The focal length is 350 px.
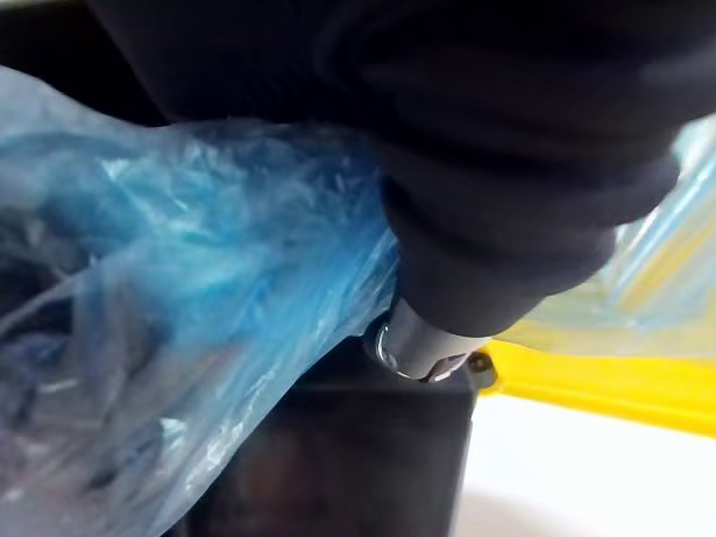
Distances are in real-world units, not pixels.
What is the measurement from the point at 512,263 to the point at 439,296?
2.2 cm

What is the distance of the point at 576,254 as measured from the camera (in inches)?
2.65

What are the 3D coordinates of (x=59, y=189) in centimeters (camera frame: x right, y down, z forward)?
(-8.5, -2.2, 10.2)

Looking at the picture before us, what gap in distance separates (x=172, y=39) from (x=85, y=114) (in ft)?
0.14

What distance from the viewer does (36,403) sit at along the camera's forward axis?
0.320 feet

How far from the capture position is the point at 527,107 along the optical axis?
0.07 metres

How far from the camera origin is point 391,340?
0.12 meters

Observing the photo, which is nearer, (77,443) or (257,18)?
(257,18)

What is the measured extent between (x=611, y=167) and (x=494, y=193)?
0.04 metres

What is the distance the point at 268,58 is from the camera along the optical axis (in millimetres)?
75

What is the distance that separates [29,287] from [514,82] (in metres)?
0.14

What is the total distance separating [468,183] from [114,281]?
10.1 cm

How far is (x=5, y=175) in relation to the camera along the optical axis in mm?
99

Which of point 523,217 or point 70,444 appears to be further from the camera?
point 70,444

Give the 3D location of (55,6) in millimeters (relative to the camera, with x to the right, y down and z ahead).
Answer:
(-100, -86, 118)

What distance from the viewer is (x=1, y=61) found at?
121mm

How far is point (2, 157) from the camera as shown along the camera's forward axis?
0.326 ft

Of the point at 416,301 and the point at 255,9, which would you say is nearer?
the point at 255,9

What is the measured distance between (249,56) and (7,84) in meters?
0.08

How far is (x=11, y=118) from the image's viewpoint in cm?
9.8

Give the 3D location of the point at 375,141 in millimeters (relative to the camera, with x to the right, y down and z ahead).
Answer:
(3, -25, 71)
